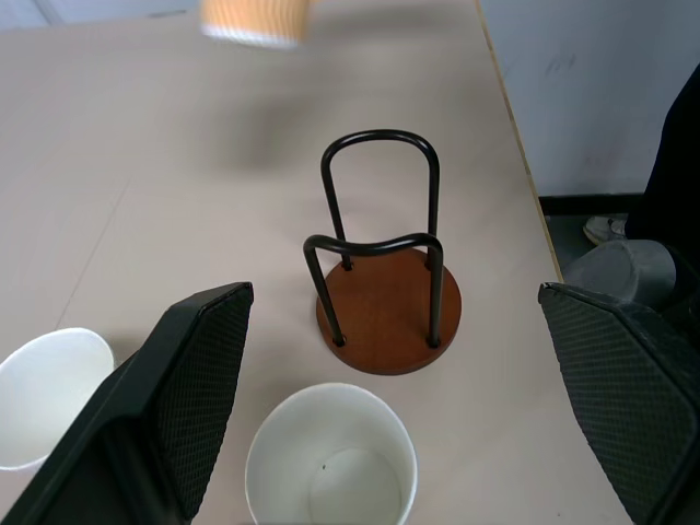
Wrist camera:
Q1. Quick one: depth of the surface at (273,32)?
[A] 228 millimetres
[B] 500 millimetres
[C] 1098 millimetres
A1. A

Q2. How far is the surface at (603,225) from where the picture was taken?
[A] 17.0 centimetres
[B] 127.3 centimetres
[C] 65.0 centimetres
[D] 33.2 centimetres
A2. B

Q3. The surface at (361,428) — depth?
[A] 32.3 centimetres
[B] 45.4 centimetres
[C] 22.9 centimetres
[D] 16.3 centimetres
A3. C

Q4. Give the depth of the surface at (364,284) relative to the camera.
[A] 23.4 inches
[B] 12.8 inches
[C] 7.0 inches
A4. B

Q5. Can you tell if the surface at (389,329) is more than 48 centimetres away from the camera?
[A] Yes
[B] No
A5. B

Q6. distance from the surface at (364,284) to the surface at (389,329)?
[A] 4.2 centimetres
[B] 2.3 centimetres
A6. A

